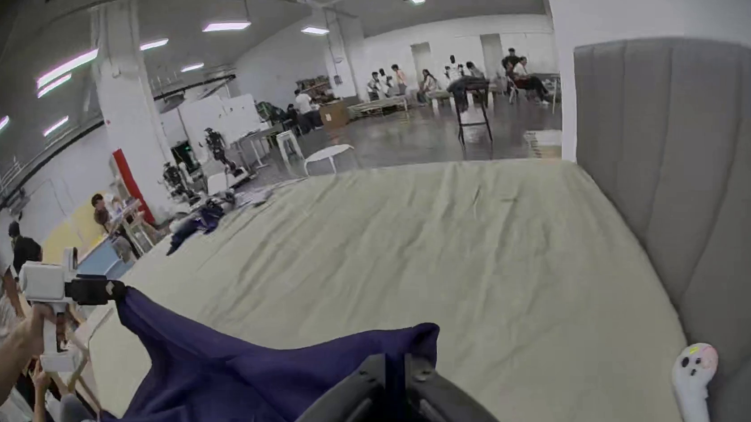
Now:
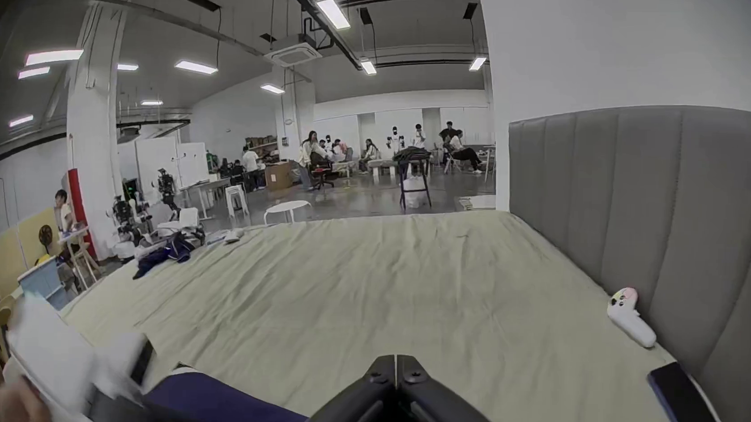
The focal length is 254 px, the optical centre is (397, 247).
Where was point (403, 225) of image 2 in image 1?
[440, 180]
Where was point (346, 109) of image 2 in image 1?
[398, 41]
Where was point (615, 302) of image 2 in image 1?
[687, 364]
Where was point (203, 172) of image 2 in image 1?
[254, 122]
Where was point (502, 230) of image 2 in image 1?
[563, 193]
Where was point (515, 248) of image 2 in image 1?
[577, 226]
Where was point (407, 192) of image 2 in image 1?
[465, 126]
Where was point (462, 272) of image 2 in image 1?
[494, 264]
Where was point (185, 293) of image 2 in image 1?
[201, 274]
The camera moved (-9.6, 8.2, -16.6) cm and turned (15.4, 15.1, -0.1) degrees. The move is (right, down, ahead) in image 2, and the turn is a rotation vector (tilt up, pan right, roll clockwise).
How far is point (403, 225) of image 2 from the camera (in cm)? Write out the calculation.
Same point in image 1: (440, 180)
Lens distortion: small
With the camera's turn undone = (440, 180) rotated by (-15.4, -15.1, 0.1) degrees = (372, 250)
Disparity in x = 372 - 403 = -31 px
Pixels from centre = 372 - 397 = -25 px
Depth = (focal length * move right - pixels from centre * move ahead) / disparity = (254 * (-9.6) - (-25) * (-16.6)) / (-31) = (-2438.4 - 415) / (-31) = -2853.4 / (-31) = 92.0 cm
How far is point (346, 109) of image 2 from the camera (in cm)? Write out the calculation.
Same point in image 1: (398, 41)
Lens distortion: too large to triangulate
Depth by eye ≈ 761.7 cm
